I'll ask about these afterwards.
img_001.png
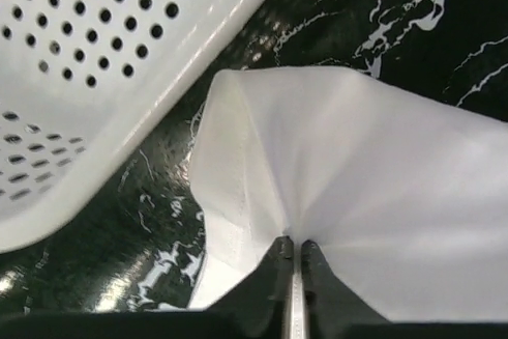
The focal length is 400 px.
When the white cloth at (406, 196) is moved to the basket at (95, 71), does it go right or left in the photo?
left
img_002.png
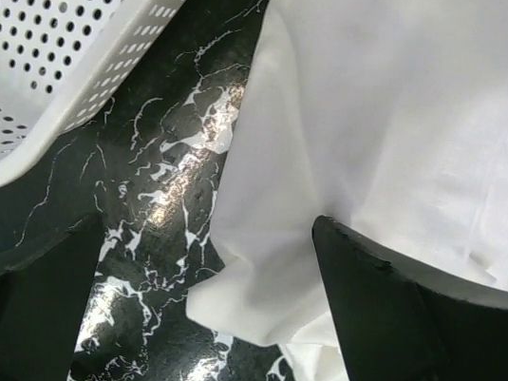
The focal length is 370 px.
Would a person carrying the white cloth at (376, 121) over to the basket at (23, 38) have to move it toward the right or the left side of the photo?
left
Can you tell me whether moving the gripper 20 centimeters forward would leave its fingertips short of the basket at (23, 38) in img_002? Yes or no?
no
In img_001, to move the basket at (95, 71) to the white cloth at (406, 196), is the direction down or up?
down
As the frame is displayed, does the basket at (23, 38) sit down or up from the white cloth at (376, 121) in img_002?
up
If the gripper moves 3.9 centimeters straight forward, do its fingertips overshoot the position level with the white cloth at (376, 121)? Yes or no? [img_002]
no
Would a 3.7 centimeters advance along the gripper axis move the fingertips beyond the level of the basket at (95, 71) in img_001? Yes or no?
no
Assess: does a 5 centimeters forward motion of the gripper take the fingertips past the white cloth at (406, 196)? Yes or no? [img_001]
yes
